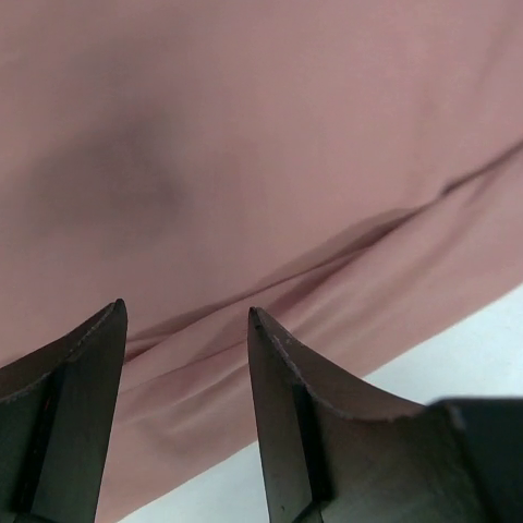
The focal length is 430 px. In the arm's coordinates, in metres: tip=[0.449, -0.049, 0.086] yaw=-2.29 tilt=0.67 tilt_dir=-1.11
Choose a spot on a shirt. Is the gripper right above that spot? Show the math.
Shirt: pixel (184, 163)
Where the gripper would land: (151, 262)
Error right in the picture ≈ 0.017 m
Error up in the picture ≈ 0.048 m
Picture right, in the arm's axes = (cos(yaw), sin(yaw)) = (cos(-2.29), sin(-2.29)) = (-0.659, -0.752)
Picture up, in the arm's axes = (-sin(yaw), cos(yaw)) = (0.752, -0.659)
Move = error right × picture right + error up × picture up = 0.017 × (-0.659, -0.752) + 0.048 × (0.752, -0.659) = (0.025, -0.044) m
Goal = tip + move = (0.449, -0.049) + (0.025, -0.044) = (0.474, -0.093) m
Length of the move = √(0.025² + (-0.044)²) = 0.051 m
Lined up (within 0.02 m)? 0.051 ≥ 0.02, so no
